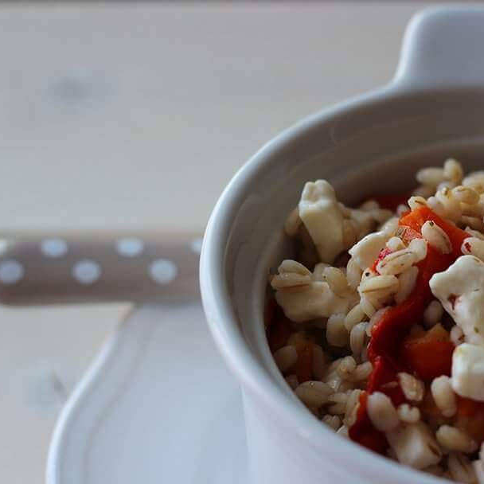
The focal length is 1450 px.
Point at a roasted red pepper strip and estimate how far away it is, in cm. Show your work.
Pixel: (404, 314)
Edge pixels: (361, 443), (438, 216)
Size in the image = sqrt((438 - 361)^2 + (443 - 216)^2) = 240 px
Physical size ≈ 5.4 cm
Depth = focal length * physical size / size in the image = 1450 * 5.4 / 240 = 32.6 cm
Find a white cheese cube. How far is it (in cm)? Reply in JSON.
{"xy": [479, 306], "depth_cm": 31.6}
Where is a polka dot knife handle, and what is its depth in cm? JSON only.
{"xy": [90, 271], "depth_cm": 42.0}
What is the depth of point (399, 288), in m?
0.328
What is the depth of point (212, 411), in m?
0.392
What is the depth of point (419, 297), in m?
0.331
